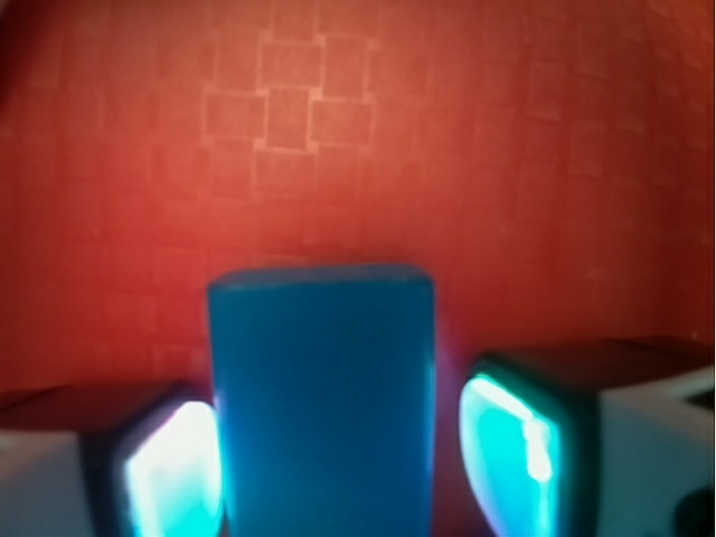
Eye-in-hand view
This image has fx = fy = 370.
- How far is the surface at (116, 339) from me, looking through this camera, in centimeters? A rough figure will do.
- 7cm from the camera.
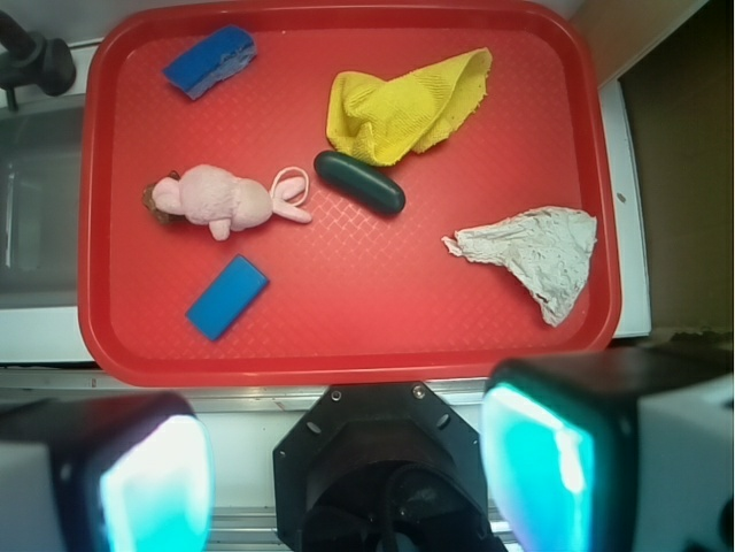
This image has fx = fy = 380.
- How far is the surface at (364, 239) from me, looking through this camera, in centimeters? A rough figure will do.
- 29cm from the camera.
